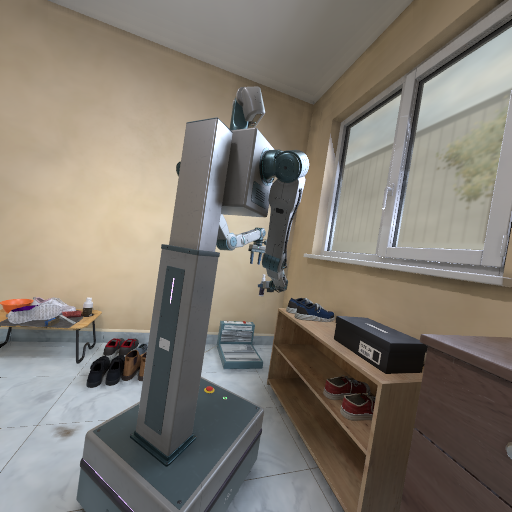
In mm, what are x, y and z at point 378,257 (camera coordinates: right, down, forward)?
(754, 9, 1393)

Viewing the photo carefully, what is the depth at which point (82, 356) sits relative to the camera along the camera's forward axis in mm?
1604

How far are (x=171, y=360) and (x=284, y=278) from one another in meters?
0.652

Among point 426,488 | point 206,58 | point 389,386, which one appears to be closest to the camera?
point 426,488

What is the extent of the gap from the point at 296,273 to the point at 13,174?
233.4cm

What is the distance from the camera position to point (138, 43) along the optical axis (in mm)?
1813

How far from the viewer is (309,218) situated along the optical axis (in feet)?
6.816

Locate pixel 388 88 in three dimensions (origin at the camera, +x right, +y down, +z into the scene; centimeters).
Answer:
(87.9, -111.1, 150.1)

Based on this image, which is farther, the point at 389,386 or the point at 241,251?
the point at 241,251

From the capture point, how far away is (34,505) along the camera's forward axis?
2.461ft

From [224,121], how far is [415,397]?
90.47 inches

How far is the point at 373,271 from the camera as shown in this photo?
4.295 feet

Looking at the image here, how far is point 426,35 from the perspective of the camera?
119.0 cm

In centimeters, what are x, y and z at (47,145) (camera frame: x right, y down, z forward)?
(-155.1, -82.2, 168.4)

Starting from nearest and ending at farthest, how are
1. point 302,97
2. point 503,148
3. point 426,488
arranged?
point 426,488 → point 503,148 → point 302,97

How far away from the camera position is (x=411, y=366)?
884 millimetres

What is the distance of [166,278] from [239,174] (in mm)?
422

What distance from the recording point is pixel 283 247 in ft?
3.121

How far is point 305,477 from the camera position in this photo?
98.5 centimetres

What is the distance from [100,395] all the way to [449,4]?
2.716 metres

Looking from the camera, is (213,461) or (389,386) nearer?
(213,461)

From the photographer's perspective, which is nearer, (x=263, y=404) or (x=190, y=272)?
(x=190, y=272)

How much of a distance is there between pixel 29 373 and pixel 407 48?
9.654 ft
